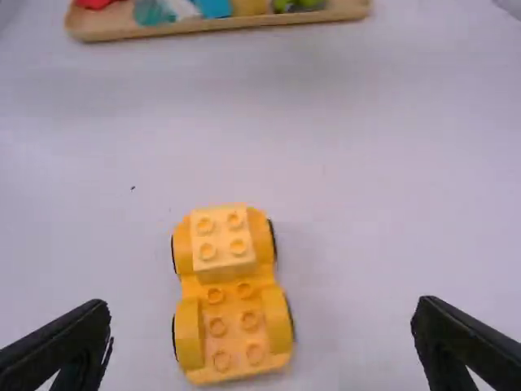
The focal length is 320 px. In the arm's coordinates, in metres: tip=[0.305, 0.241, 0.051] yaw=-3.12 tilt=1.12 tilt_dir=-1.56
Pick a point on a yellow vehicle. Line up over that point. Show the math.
Yellow vehicle: pixel (232, 318)
Where the gripper would land: (263, 366)
Gap right in the image ≈ -0.016 m
Gap up in the image ≈ 0.022 m
Image right, in the arm's axes = (cos(yaw), sin(yaw)) = (cos(-3.12), sin(-3.12)) = (-1.000, -0.022)
Image up, in the arm's axes = (-sin(yaw), cos(yaw)) = (0.022, -1.000)
Move = gap right × image right + gap up × image up = -0.016 × (-1.000, -0.022) + 0.022 × (0.022, -1.000) = (0.016, -0.022) m
New position = tip + move = (0.305, 0.241) + (0.016, -0.022) = (0.321, 0.219) m
Distance to move = √(0.016² + (-0.022)²) = 0.027 m
Lined up before the move (within 0.02 m)? 0.027 ≥ 0.02, so no
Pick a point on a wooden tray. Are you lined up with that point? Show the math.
Wooden tray: pixel (204, 27)
Where the gripper would land: (263, 366)
Gap right in the image ≈ -0.066 m
Gap up in the image ≈ 0.360 m
Image right, in the arm's axes = (cos(yaw), sin(yaw)) = (cos(-3.12), sin(-3.12)) = (-1.000, -0.022)
Image up, in the arm's axes = (-sin(yaw), cos(yaw)) = (0.022, -1.000)
Move = gap right × image right + gap up × image up = -0.066 × (-1.000, -0.022) + 0.360 × (0.022, -1.000) = (0.074, -0.359) m
New position = tip + move = (0.305, 0.241) + (0.074, -0.359) = (0.379, -0.118) m
Distance to move = √(0.074² + (-0.359)²) = 0.367 m
Lined up (within 0.02 m)? 0.367 ≥ 0.02, so no
